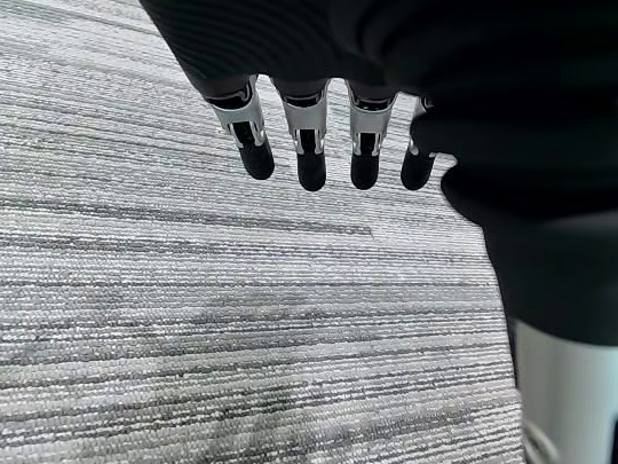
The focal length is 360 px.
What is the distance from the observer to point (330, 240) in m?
0.341

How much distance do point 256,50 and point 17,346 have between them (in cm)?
22.7

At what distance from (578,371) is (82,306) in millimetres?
264

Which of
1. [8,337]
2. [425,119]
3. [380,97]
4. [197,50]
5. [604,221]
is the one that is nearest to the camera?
[604,221]

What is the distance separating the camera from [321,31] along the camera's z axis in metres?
0.079

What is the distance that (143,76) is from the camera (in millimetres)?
411

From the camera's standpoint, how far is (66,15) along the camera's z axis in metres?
0.440

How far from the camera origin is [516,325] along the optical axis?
0.218 ft

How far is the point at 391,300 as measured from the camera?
31.5cm

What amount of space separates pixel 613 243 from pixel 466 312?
1.026 feet

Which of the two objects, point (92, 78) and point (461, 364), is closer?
point (461, 364)

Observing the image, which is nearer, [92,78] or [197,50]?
[197,50]

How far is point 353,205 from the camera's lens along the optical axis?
0.383 meters

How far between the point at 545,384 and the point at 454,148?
48mm

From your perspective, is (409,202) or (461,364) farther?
(409,202)

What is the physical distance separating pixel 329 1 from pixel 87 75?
0.405m

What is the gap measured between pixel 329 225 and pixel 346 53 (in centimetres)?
27.3

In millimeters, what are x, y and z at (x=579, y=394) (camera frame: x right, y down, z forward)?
(48, 29, 59)

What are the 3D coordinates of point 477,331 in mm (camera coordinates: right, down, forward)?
(158, 93, 321)

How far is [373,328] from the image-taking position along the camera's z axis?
0.290 m

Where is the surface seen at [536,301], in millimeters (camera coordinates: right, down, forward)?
(40, 12, 60)

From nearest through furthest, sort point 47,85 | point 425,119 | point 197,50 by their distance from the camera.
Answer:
point 425,119
point 197,50
point 47,85

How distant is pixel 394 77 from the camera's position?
0.068 m
